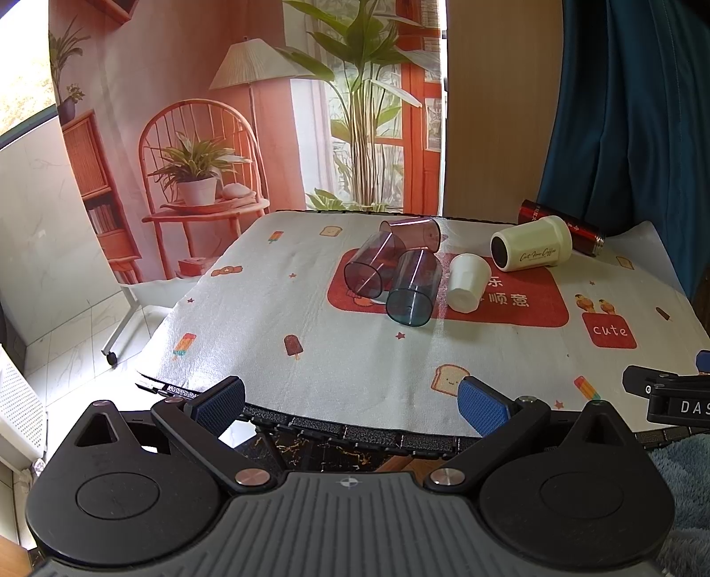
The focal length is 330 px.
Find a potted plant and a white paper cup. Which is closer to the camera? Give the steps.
Potted plant: pixel (193, 167), depth ≈ 82.2 cm
White paper cup: pixel (469, 273), depth ≈ 42.8 cm
Compare the depths: 42.8 < 82.2
Answer: white paper cup
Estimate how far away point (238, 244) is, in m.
0.64
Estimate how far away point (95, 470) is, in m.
0.05
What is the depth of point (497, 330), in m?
0.41
